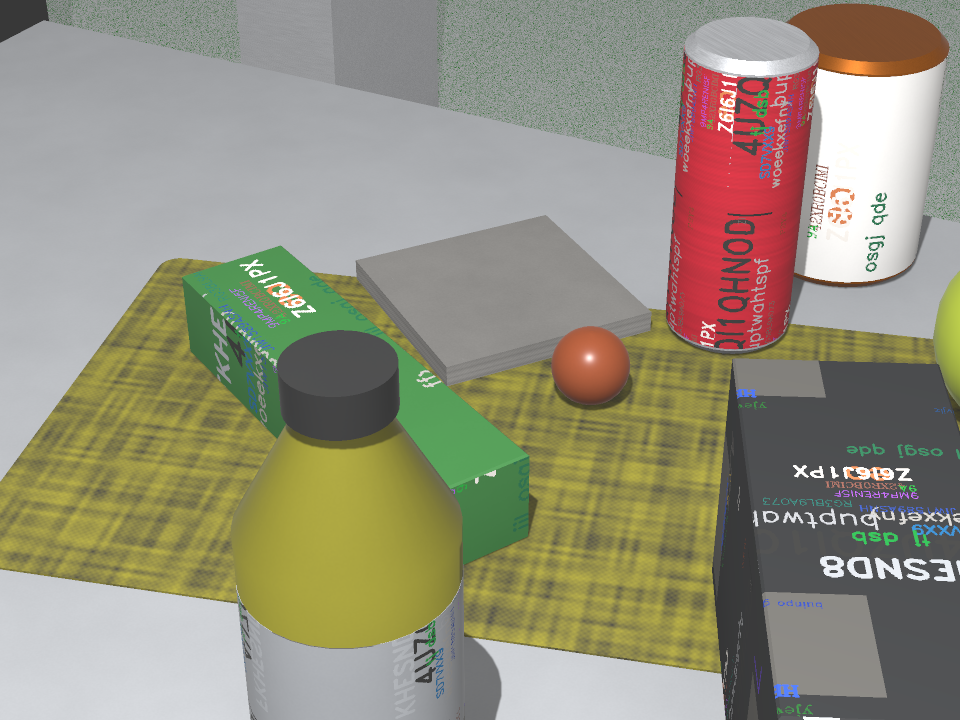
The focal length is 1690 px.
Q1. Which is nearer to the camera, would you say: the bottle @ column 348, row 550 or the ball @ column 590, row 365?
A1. the bottle

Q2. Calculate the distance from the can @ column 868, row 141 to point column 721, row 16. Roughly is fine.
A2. 95 inches

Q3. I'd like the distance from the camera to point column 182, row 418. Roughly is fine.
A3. 27 inches

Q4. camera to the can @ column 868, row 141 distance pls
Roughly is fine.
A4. 28 inches

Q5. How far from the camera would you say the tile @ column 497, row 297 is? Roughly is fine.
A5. 29 inches

